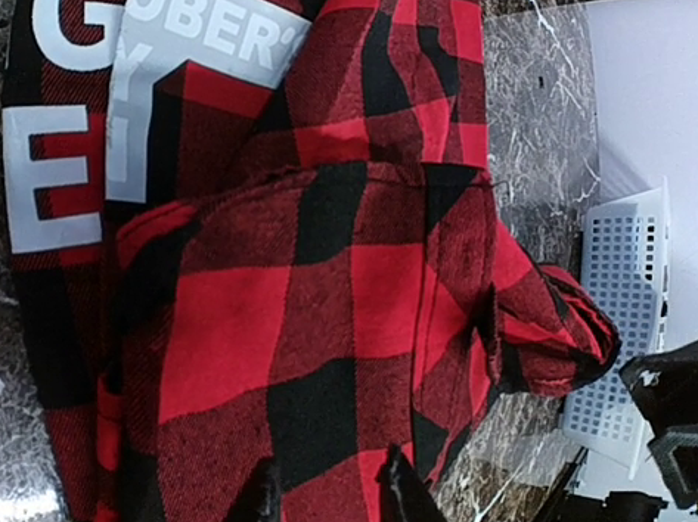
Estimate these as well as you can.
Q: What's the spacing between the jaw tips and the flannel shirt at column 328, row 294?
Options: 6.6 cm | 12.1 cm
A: 6.6 cm
